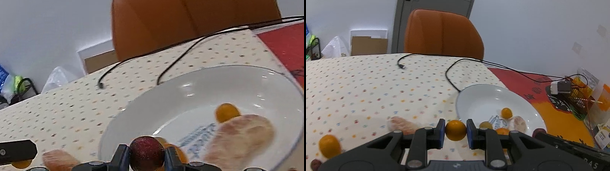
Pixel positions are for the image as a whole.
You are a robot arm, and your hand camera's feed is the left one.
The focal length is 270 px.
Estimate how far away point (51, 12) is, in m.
1.683
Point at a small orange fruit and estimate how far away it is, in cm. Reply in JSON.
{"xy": [225, 111], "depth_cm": 26.0}
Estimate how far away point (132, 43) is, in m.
0.617
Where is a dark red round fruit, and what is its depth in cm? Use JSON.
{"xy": [145, 154], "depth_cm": 12.6}
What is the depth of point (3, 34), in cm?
176.8
